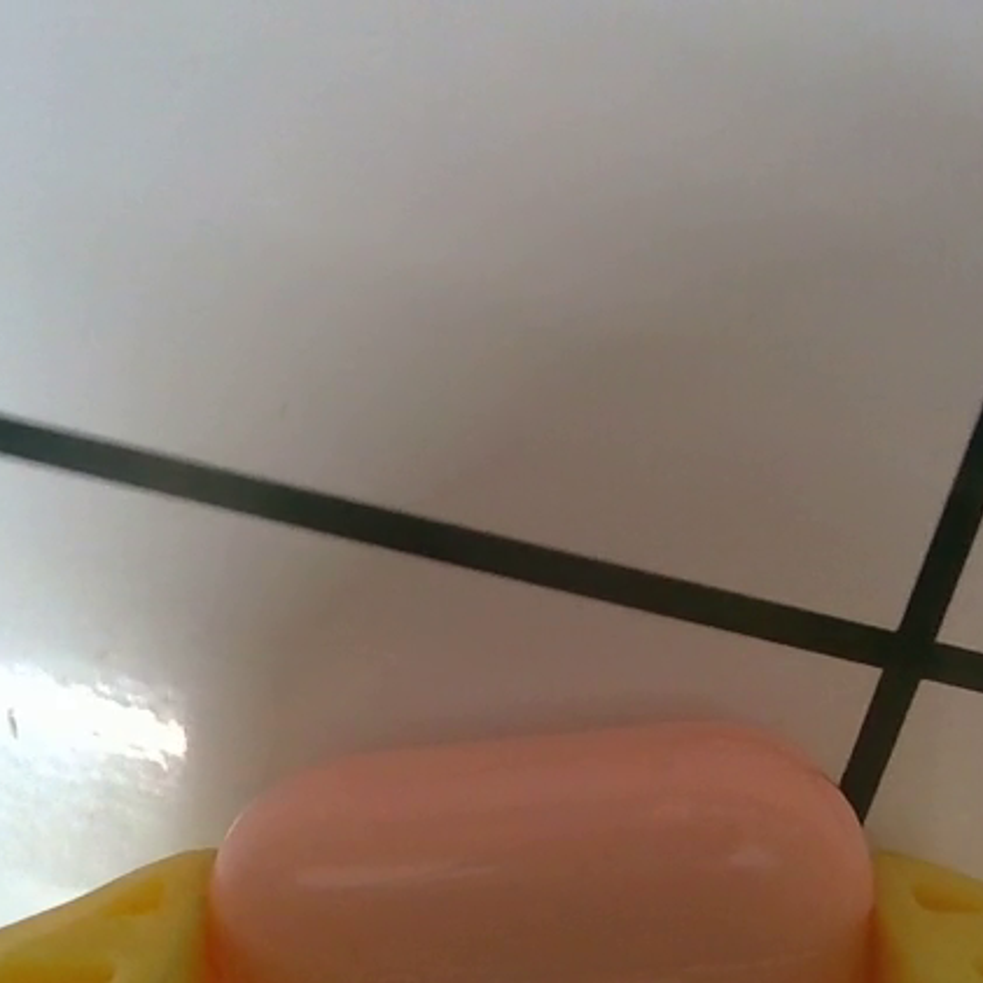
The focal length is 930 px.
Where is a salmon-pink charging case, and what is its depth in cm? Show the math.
Location: (603, 923)
Edges: (215, 923), (867, 923)
Size in the image = 867 - 215 = 652 px
Actual size ≈ 5.5 cm
Distance from the camera = focal length · actual size / size in the image = 930 · 5.5 / 652 = 7.8 cm
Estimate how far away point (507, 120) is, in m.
0.08
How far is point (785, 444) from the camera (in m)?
0.08
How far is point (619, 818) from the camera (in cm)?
7.6
